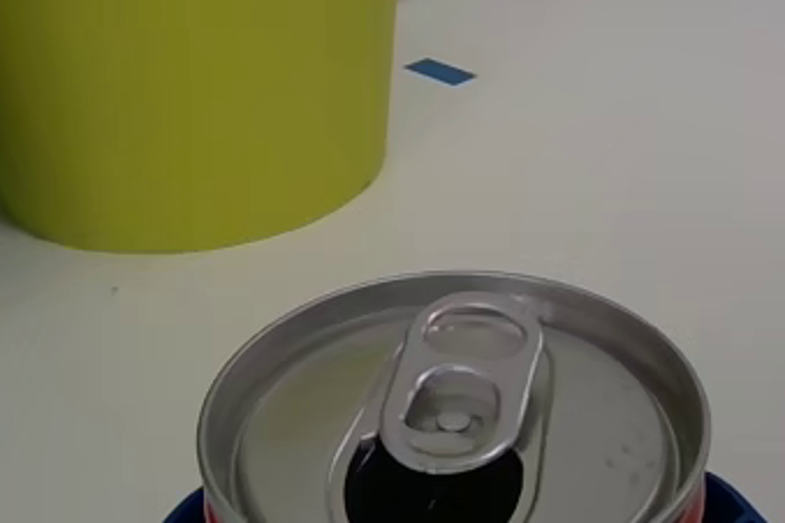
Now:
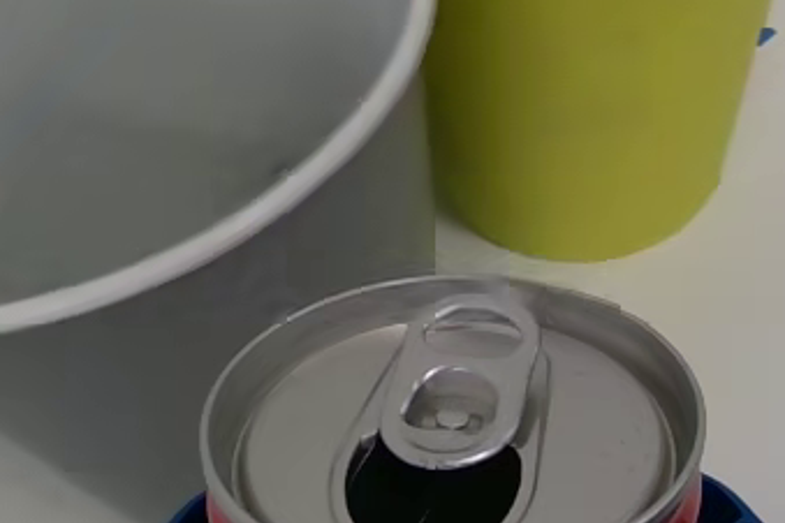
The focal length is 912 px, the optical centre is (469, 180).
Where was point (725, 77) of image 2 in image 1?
out of view
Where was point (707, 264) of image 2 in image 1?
[347, 259]
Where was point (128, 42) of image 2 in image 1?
out of view
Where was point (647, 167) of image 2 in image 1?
[240, 74]
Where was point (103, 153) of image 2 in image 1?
out of view
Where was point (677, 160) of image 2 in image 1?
[288, 76]
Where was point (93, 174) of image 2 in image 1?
out of view
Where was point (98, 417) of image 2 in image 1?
out of view
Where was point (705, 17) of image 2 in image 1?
out of view
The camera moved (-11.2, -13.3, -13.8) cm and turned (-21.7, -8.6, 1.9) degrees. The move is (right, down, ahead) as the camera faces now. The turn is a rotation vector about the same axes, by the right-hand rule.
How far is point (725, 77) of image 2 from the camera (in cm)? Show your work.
Same point in image 1: out of view, so can't triangulate
Depth by eye ≈ 38.3 cm
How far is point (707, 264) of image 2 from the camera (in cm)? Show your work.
Same point in image 1: (347, 259)
Lens distortion: small
Without the rotation = (347, 259) rotated by (21.7, 8.6, -1.9) degrees = (481, -92)
Parallax in y = -92 - 264 = -356 px
Pixels from centre = -92 - 180 = -272 px
Depth = (focal length · move down - pixels from centre · move ahead) / parallax = (912 · (-13.3) - (-272) · (-13.8)) / (-356) = (-12129.6 - 3753.6) / (-356) = -15883.2 / (-356) = 44.6 cm
